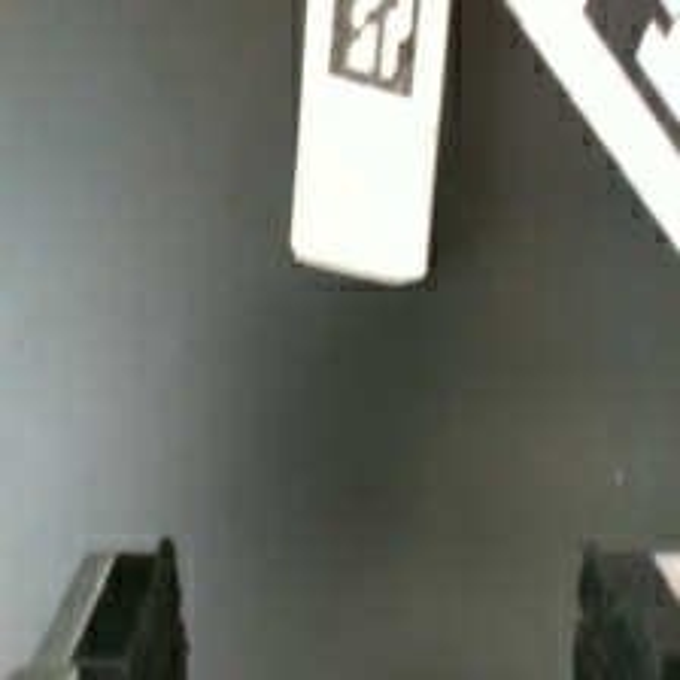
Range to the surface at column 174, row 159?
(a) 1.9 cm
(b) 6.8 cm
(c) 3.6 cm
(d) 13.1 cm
(d) 13.1 cm
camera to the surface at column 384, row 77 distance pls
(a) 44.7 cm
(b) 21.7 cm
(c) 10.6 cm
(c) 10.6 cm
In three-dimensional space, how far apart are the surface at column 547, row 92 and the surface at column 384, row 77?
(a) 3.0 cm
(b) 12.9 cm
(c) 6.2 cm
(c) 6.2 cm
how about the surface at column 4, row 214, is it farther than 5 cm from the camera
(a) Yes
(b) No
(a) Yes
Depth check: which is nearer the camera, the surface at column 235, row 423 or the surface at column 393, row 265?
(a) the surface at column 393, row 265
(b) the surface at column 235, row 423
(a) the surface at column 393, row 265
